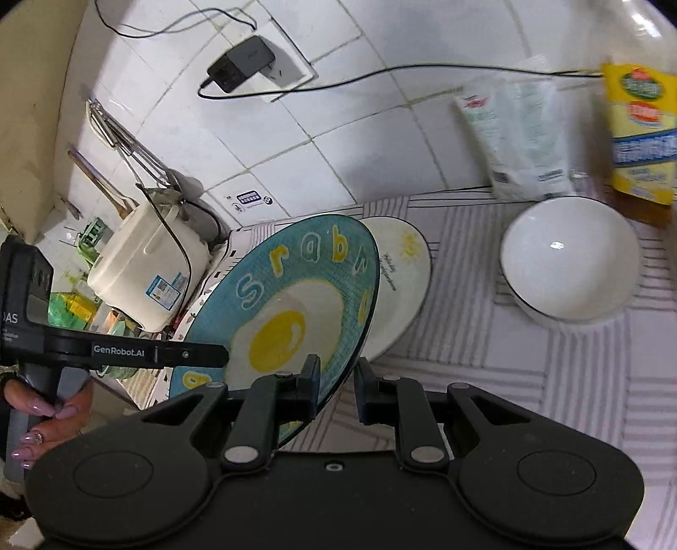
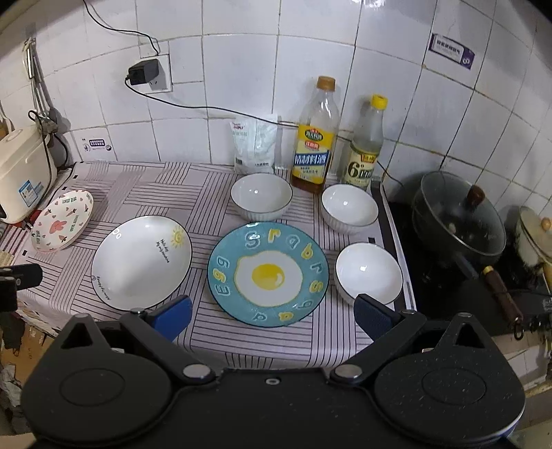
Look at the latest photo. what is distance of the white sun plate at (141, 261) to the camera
The white sun plate at (141, 261) has a depth from the camera of 17.7 in.
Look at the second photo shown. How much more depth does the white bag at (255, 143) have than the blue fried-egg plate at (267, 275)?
The distance from the camera to the white bag at (255, 143) minus the distance to the blue fried-egg plate at (267, 275) comes out to 4.2 in.
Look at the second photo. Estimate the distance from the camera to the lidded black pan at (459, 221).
Measured from the camera, the lidded black pan at (459, 221) is 19.8 in away.
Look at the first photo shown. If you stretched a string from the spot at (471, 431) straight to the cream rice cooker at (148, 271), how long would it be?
A string stretched from the spot at (471, 431) to the cream rice cooker at (148, 271) would measure 25.6 in.
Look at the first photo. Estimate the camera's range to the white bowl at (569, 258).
The white bowl at (569, 258) is at a depth of 9.1 in.
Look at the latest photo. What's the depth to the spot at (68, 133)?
The distance from the camera to the spot at (68, 133) is 22.2 in.
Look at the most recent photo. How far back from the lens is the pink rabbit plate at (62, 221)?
Looking through the camera, the pink rabbit plate at (62, 221) is about 19.6 in away.
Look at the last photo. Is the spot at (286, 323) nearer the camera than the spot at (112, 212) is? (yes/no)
Yes
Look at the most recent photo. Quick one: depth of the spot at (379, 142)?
The range from the camera to the spot at (379, 142) is 19.1 in.
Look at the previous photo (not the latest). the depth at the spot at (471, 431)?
The spot at (471, 431) appears at a camera distance of 2.6 in.
